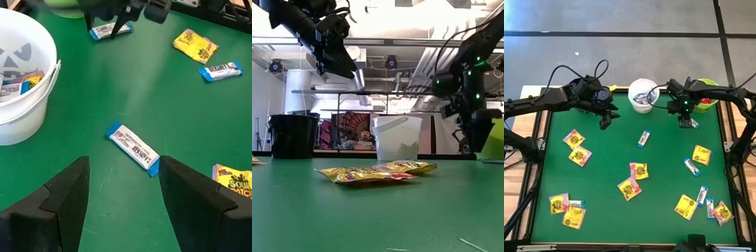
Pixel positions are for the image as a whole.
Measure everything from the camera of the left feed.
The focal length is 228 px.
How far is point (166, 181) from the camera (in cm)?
9.6
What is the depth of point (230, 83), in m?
0.43
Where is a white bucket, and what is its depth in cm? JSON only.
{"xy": [1, 119], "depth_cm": 22.5}
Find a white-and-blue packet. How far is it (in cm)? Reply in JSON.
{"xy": [134, 148], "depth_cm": 32.6}
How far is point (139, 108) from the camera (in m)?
0.37
